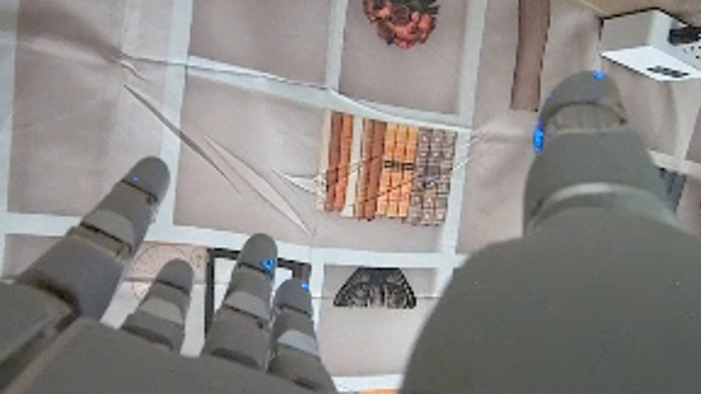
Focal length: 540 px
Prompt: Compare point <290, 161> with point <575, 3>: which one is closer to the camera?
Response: Point <290, 161>.

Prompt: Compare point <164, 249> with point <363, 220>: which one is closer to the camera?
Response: Point <164, 249>.

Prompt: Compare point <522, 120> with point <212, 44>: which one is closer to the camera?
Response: Point <212, 44>.

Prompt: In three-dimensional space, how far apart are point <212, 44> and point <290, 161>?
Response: 13.3 centimetres.

